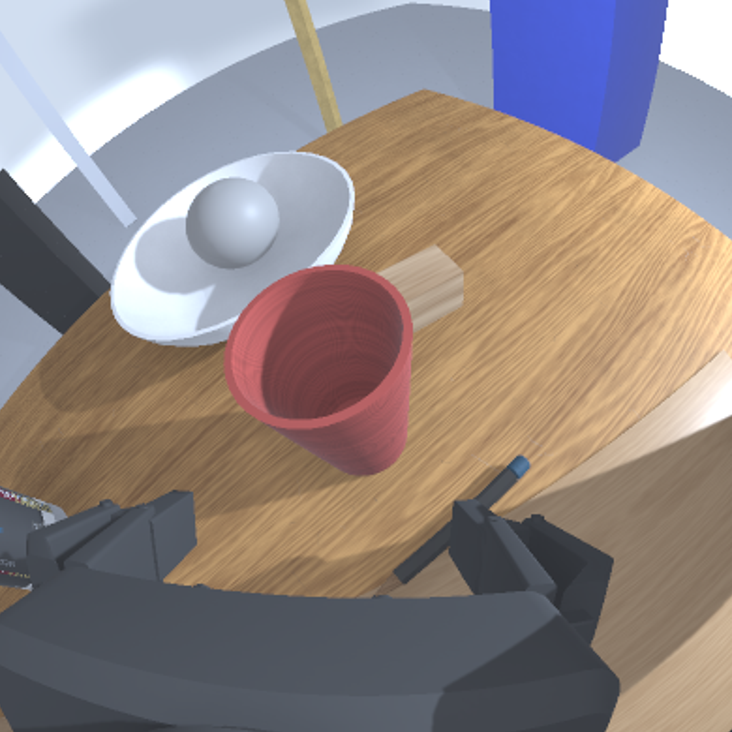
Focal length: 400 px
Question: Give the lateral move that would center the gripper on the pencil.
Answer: 5.3 centimetres right

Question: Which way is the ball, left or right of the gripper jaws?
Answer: left

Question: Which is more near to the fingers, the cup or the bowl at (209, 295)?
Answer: the cup

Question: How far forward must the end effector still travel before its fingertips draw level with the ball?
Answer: about 8.5 centimetres

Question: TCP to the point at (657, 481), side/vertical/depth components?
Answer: 17.0 centimetres right, 0.9 centimetres up and 1.2 centimetres forward

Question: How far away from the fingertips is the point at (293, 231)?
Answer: about 22.8 centimetres

